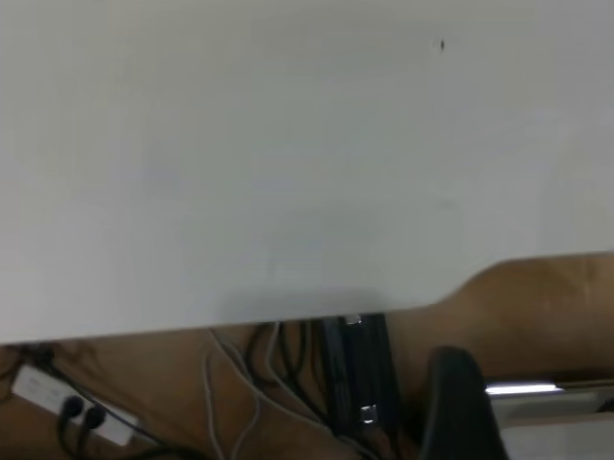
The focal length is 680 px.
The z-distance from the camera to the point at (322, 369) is one hundred twenty-two centimetres.
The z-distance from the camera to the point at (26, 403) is one hundred twenty-four centimetres.
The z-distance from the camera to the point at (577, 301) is one hundred twenty-four centimetres.
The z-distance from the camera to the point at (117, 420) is one hundred twenty-three centimetres.
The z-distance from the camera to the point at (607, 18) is forty-one centimetres.
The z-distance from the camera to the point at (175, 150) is forty-two centimetres.
